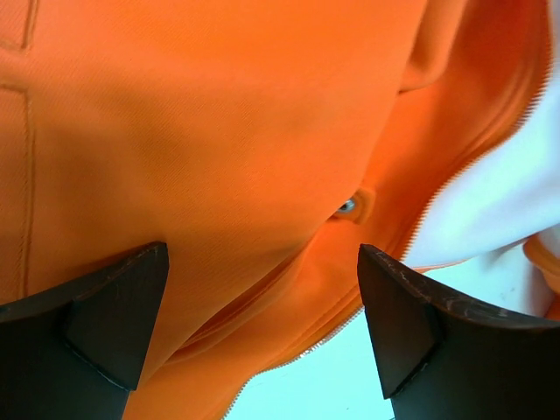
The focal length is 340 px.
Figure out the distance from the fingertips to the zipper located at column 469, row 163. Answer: 5.3 inches
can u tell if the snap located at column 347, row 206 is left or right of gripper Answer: right
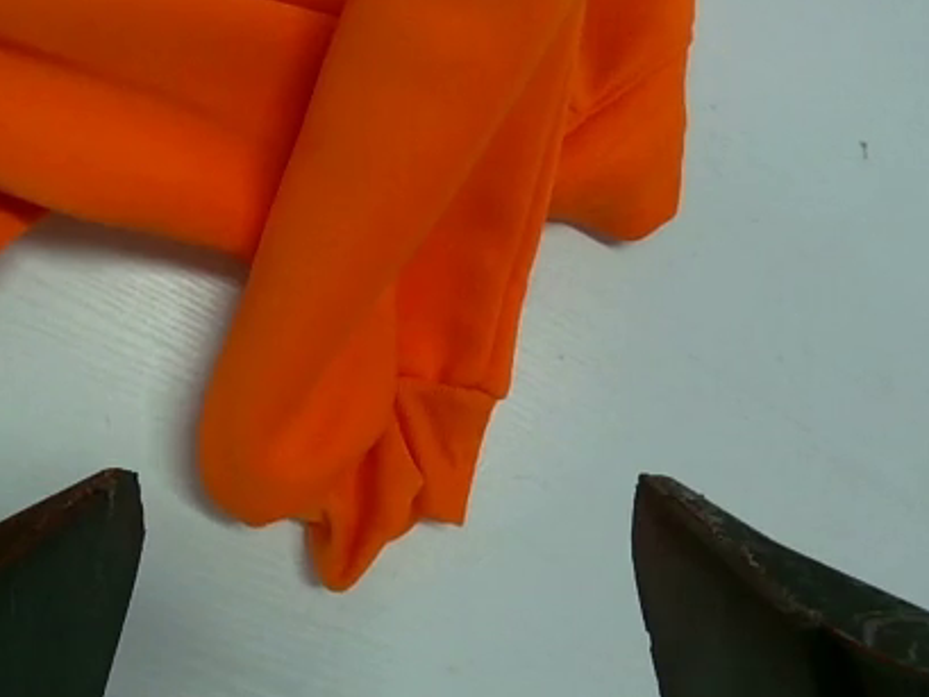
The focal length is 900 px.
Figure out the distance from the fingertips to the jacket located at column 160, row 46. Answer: 7.7 inches
